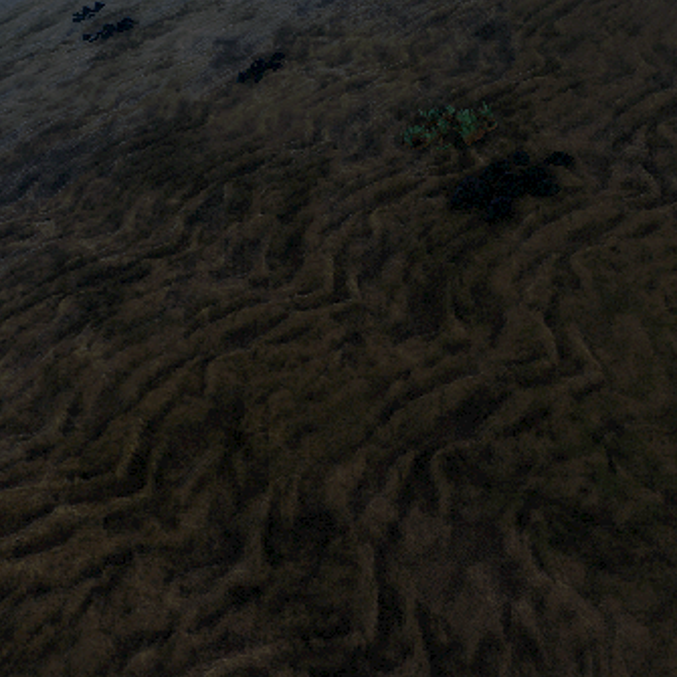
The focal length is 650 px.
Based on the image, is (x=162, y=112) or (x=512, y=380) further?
(x=162, y=112)

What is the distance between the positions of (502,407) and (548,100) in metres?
2.88

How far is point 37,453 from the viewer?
3.32 m

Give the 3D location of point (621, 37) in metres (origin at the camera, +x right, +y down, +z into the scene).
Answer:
(2.25, -2.40, 4.71)

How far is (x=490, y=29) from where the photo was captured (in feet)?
18.8

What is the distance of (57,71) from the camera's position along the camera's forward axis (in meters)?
8.38

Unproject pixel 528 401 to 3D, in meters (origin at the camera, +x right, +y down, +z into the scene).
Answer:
(0.84, 0.27, 2.73)

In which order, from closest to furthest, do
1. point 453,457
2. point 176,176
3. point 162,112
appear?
point 453,457
point 176,176
point 162,112

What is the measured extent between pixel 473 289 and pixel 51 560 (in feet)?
7.20

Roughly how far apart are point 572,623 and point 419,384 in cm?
126

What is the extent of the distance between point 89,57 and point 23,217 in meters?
3.84

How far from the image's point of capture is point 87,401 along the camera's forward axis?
3556mm

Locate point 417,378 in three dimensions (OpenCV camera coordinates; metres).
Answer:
(0.39, 0.19, 3.04)

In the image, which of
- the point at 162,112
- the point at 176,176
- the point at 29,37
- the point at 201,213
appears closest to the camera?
the point at 201,213

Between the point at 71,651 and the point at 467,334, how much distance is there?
1.98 m

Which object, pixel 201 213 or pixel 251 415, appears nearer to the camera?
pixel 251 415

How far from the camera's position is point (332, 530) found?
2.59 metres

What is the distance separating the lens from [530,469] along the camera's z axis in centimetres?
252

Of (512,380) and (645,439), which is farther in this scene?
(512,380)

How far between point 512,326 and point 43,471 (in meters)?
2.23

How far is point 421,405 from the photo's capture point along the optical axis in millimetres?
2915

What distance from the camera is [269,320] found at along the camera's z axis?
372cm

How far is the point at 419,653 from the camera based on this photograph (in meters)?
2.10
